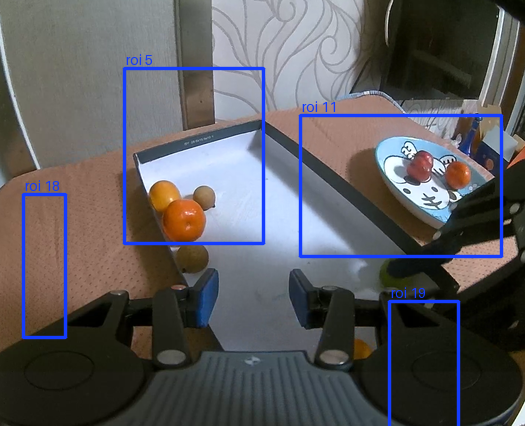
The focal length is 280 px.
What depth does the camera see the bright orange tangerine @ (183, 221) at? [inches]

8.8 inches

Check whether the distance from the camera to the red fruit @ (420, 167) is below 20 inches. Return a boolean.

true

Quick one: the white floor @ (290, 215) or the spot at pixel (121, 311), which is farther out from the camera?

the white floor @ (290, 215)

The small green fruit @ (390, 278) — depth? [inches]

8.0 inches

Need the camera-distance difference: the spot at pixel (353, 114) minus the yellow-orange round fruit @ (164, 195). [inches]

9.7 inches

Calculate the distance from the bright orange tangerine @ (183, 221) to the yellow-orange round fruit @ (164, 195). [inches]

1.8 inches

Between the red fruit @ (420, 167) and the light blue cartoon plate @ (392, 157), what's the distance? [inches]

2.0 inches

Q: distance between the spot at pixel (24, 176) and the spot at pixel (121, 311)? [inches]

16.6 inches

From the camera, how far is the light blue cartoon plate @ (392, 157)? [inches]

14.2 inches

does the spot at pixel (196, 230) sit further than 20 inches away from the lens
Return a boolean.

false

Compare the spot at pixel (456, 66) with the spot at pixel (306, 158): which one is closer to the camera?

the spot at pixel (306, 158)

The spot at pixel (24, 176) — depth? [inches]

12.5 inches

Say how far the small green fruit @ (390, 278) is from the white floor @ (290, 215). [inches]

4.7 inches

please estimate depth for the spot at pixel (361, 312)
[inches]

3.8 inches

